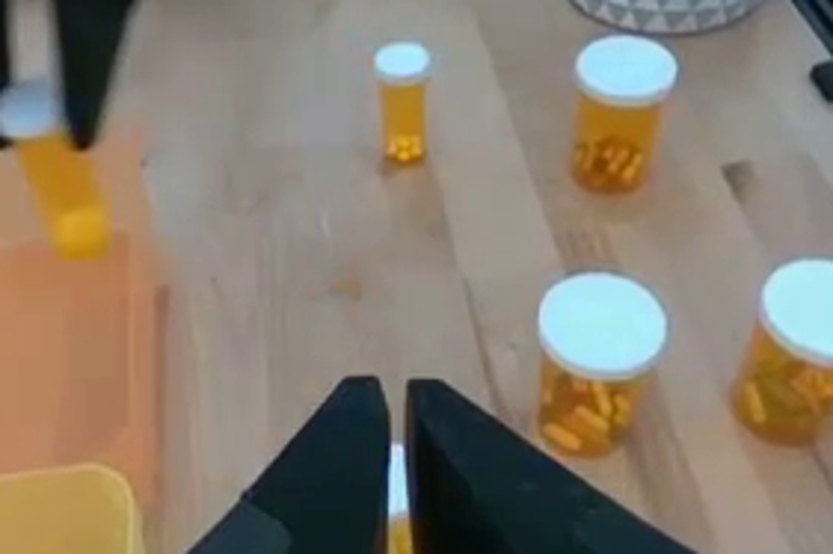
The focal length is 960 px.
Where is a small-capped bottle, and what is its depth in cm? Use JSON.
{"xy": [22, 114], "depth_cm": 29.5}
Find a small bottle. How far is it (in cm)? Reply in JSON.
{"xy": [603, 312], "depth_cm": 34.7}
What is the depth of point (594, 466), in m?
0.379
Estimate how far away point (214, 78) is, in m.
0.566
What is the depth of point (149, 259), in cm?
47.5
